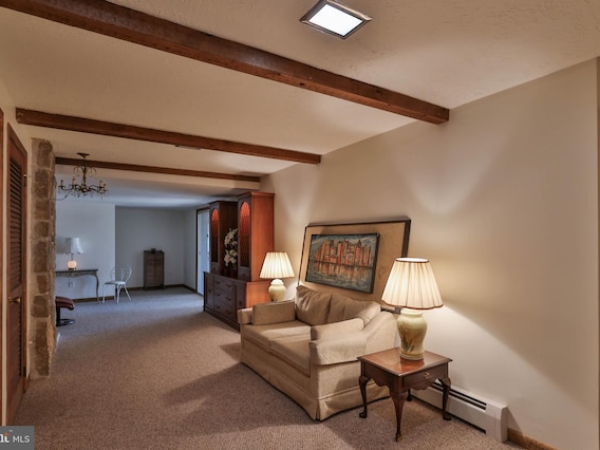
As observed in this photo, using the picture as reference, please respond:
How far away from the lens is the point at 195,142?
3.75 meters

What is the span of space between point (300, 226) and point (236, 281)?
4.76ft

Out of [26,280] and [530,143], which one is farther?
[26,280]

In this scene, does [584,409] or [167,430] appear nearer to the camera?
[584,409]

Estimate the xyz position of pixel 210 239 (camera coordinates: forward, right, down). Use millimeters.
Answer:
(7022, -1765, 282)

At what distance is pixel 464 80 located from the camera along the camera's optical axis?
7.89ft

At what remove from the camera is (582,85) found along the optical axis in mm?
2150

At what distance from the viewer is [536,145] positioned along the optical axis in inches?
93.4

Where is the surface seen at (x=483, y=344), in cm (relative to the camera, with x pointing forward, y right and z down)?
(264, 136, 89)

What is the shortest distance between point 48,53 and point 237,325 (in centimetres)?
427

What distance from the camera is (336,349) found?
9.02ft

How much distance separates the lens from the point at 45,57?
2068mm

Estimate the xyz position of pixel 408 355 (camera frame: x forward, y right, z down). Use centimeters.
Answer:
(267, 81, 98)

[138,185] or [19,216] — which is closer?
[19,216]

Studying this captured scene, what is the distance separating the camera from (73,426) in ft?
8.71

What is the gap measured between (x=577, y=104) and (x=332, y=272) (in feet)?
8.64

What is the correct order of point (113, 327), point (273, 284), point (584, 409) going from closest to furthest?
point (584, 409)
point (273, 284)
point (113, 327)

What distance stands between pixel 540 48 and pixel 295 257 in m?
3.61

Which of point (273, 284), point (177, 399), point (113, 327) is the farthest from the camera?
point (113, 327)

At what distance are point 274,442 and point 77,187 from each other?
446cm

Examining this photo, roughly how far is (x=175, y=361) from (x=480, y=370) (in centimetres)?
311

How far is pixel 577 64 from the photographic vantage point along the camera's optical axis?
85.2 inches

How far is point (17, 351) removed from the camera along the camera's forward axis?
9.80 feet
